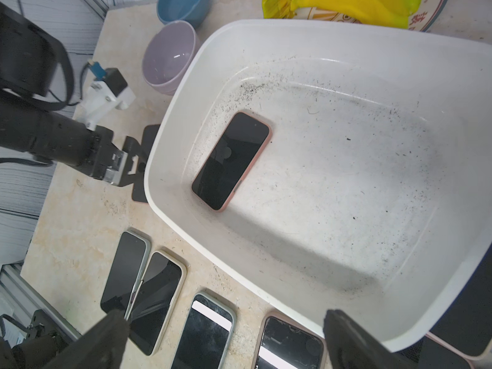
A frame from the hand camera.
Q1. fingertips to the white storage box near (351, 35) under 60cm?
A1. Yes

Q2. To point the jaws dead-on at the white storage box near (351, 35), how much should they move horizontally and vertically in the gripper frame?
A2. Right: 13.2cm, up: 12.9cm

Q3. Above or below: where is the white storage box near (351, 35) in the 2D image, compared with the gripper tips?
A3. Above

